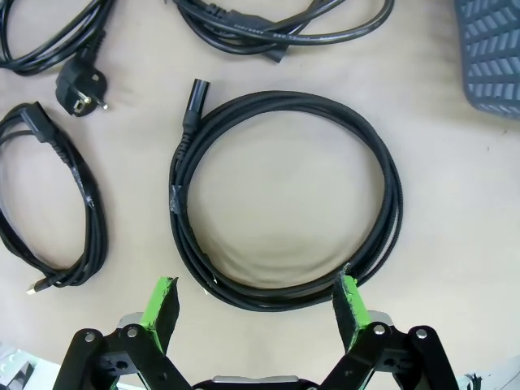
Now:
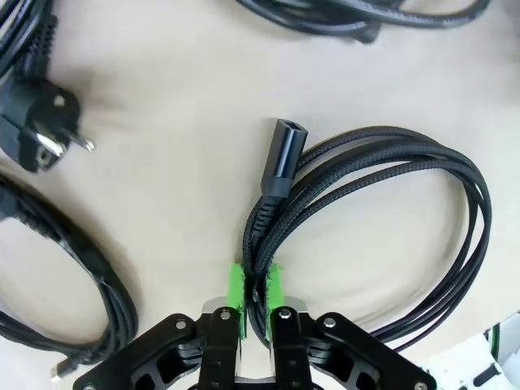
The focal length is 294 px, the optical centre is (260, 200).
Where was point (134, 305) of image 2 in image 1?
[107, 237]
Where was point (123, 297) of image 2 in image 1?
[100, 223]
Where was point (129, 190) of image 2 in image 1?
[123, 144]
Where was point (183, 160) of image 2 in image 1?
[158, 129]
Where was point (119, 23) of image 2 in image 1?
[138, 42]
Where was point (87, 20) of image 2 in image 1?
[122, 37]
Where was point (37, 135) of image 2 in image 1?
[78, 91]
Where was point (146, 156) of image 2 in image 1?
[138, 123]
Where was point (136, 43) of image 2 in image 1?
[146, 55]
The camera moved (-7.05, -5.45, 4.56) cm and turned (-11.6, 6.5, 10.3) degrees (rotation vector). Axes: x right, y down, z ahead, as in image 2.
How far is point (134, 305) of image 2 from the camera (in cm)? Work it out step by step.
Match in image 1: (107, 237)
Lens distortion: too large to triangulate
Depth ≈ 16.2 cm
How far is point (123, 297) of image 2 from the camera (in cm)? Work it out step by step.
Match in image 1: (100, 223)
Lens distortion: too large to triangulate
Depth ≈ 15.1 cm
